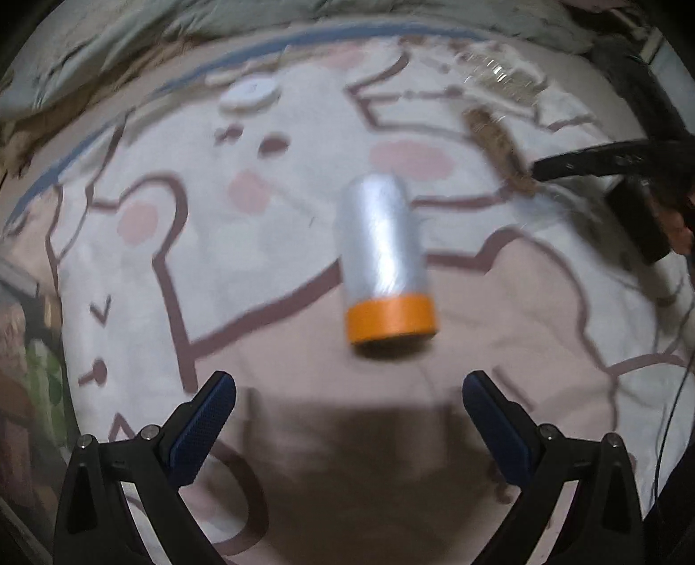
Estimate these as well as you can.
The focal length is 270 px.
Q: closest to cam between the spot at (412, 349) and the spot at (152, 130)?
A: The spot at (412, 349) is nearer.
Q: Distance from camera: which is greater, the spot at (222, 178) or the spot at (228, 486)?
A: That would be the spot at (222, 178).
Q: What distance separates the spot at (152, 130) from the spot at (227, 342)?
A: That's roughly 25.1 cm.
Q: Compute the depth of the spot at (119, 269) in camera coordinates.
A: Around 15.0 cm.
Q: Quick one: depth of the spot at (282, 324)?
A: Around 14.3 cm.
